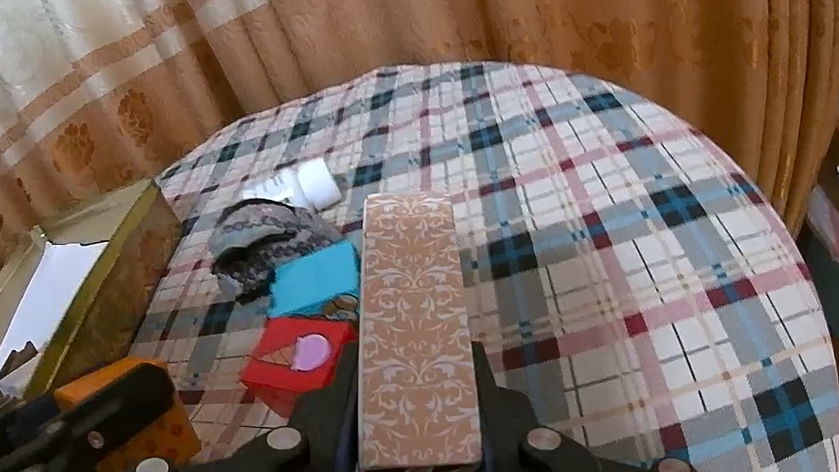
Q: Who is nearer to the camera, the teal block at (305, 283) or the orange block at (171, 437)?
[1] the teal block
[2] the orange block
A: [2]
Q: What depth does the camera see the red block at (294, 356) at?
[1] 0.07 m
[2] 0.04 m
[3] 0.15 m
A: [3]
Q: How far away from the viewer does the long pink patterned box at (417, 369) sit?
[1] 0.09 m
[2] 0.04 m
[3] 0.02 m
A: [1]
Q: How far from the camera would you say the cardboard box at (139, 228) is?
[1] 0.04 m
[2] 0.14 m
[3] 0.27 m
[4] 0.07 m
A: [3]
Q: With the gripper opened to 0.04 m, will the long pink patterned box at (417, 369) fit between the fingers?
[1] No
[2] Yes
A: [2]
